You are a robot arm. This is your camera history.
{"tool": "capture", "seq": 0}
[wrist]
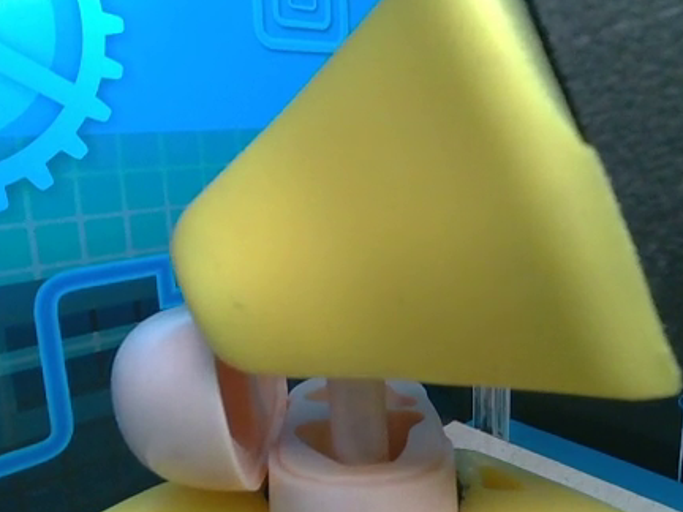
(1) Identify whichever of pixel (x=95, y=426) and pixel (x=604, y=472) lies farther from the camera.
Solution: Pixel (x=604, y=472).
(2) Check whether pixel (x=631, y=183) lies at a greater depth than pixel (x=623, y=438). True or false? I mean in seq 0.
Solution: False.
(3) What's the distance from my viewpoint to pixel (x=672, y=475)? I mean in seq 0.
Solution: 689 millimetres.
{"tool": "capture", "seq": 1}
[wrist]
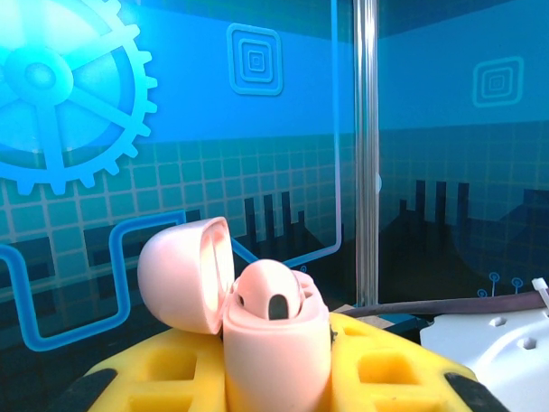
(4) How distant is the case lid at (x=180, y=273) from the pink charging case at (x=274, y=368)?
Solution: 24 millimetres.
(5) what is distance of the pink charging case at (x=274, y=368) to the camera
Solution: 59 millimetres.
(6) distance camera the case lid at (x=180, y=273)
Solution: 65 millimetres.
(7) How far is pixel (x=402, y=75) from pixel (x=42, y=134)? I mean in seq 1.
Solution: 642 millimetres.
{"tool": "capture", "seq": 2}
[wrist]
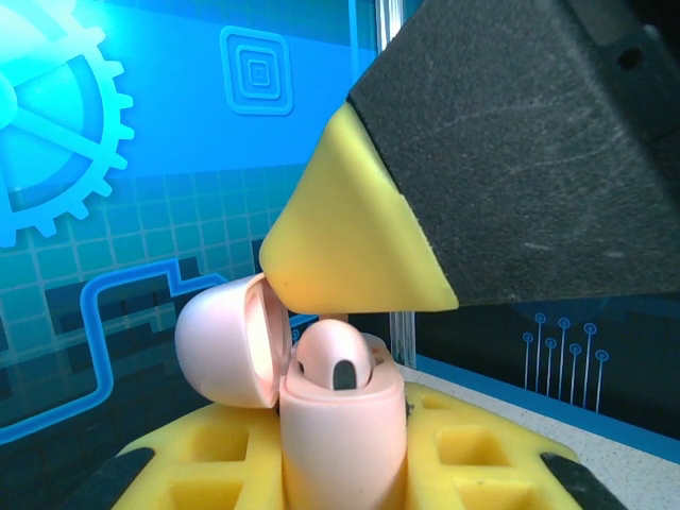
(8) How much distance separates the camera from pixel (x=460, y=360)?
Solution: 806 millimetres.
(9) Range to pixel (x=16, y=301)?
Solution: 424 millimetres.
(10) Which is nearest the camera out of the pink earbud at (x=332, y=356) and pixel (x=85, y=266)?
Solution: The pink earbud at (x=332, y=356).
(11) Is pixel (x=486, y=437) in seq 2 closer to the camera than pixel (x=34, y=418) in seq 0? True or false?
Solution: True.
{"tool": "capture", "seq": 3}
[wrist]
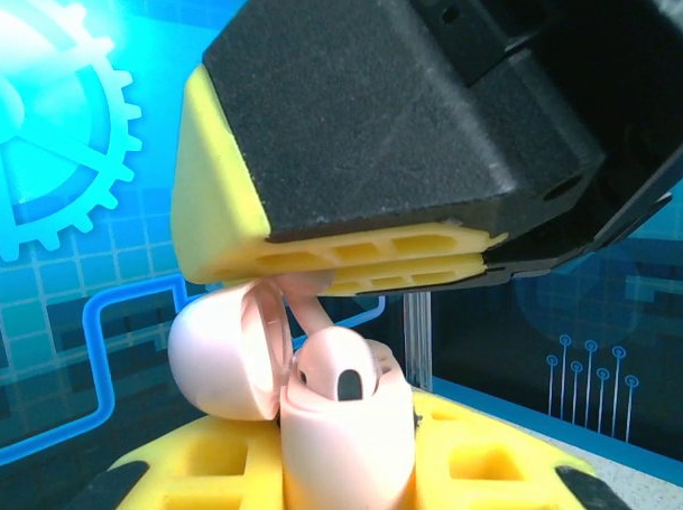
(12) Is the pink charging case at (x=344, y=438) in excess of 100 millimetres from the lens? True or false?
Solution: False.
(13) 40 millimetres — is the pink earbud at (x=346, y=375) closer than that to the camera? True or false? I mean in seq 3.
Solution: False.
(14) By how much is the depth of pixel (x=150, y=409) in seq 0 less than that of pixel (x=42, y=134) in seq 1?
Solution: 369 millimetres.
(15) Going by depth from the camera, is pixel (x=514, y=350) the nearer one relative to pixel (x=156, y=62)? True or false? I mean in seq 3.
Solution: False.
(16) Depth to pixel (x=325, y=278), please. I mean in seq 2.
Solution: 71 millimetres.
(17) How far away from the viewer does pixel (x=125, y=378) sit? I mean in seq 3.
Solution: 509 millimetres.
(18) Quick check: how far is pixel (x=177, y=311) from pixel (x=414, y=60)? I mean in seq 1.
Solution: 755 millimetres.
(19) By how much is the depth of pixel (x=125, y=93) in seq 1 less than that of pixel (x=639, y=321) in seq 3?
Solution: 99 millimetres.
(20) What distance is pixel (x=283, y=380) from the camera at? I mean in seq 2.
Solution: 75 millimetres.
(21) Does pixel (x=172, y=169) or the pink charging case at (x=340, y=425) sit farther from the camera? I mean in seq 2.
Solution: Pixel (x=172, y=169).
